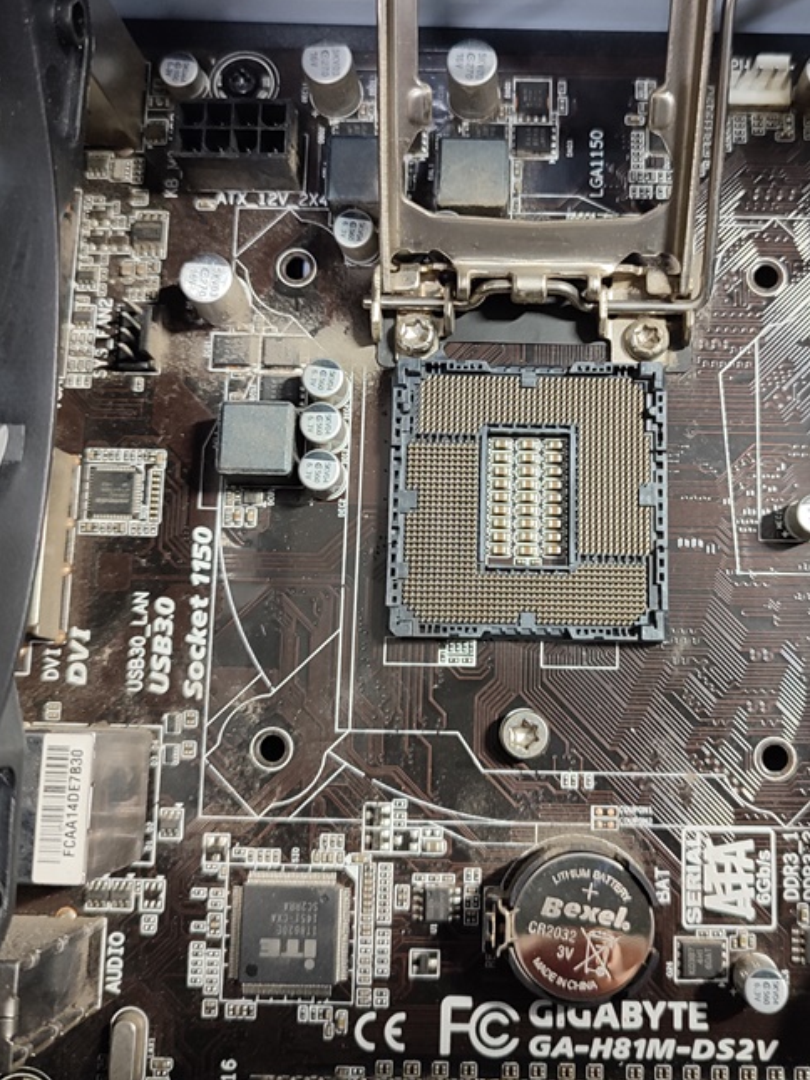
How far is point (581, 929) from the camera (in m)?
0.168
